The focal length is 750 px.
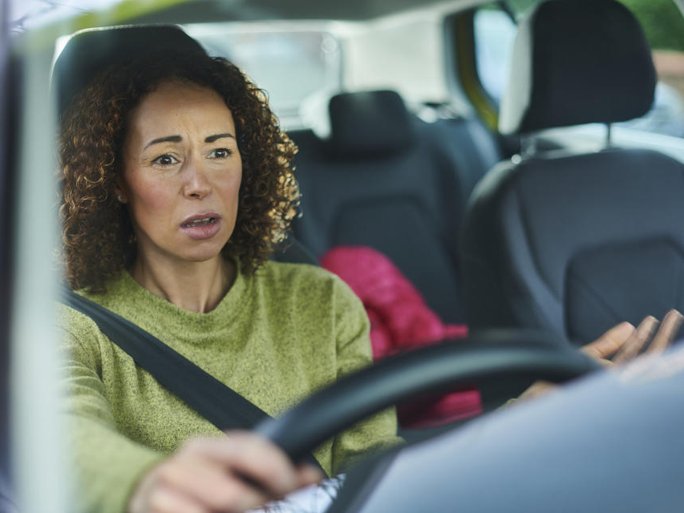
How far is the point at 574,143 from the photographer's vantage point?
2.45 meters

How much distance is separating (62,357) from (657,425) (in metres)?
0.65

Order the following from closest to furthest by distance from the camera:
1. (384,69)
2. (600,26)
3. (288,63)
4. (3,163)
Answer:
(3,163) < (600,26) < (288,63) < (384,69)

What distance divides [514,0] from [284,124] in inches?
69.9

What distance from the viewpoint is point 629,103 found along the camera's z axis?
1615 mm

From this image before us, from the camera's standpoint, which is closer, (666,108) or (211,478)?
(211,478)

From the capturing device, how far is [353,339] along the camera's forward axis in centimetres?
117

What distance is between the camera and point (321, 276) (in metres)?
1.20

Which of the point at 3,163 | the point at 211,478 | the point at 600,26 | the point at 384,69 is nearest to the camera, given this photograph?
the point at 211,478

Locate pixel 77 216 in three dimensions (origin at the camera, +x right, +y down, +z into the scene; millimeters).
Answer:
(-329, -49, 934)

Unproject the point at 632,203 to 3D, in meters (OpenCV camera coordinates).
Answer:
(0.62, -0.11, 1.58)

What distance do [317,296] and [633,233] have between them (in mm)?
764

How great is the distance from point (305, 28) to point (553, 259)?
4.07ft

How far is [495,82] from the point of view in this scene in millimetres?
3243

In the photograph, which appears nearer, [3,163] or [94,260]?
[3,163]

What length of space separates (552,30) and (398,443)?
3.33 ft

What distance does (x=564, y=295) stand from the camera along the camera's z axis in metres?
1.47

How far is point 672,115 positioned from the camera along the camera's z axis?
190 centimetres

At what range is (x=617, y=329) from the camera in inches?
44.3

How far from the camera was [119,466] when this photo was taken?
2.18 ft

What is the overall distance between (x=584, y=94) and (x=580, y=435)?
3.30 feet

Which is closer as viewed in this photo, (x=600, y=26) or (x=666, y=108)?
(x=600, y=26)

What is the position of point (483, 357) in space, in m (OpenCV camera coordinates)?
(0.12, 0.09, 0.62)
